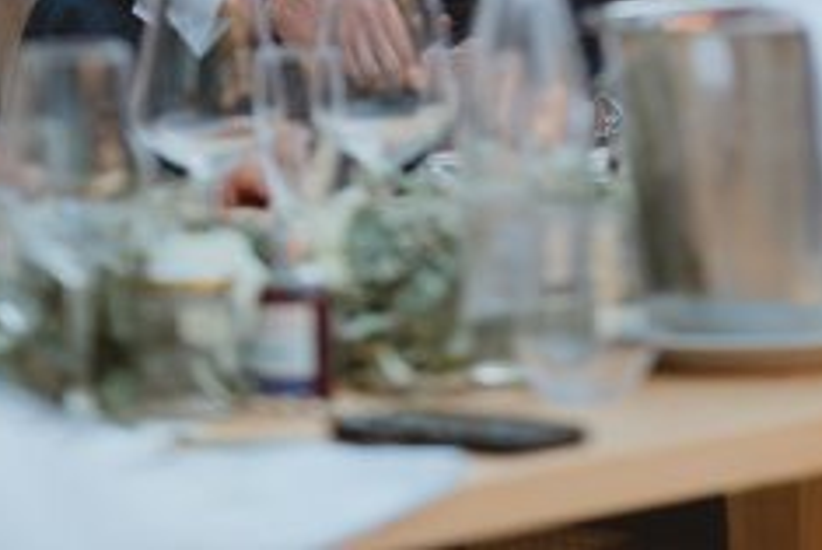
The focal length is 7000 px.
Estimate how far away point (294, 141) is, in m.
4.694
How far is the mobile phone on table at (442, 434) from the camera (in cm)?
425.4
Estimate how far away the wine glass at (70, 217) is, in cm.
443.3
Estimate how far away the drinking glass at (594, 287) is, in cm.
438.6
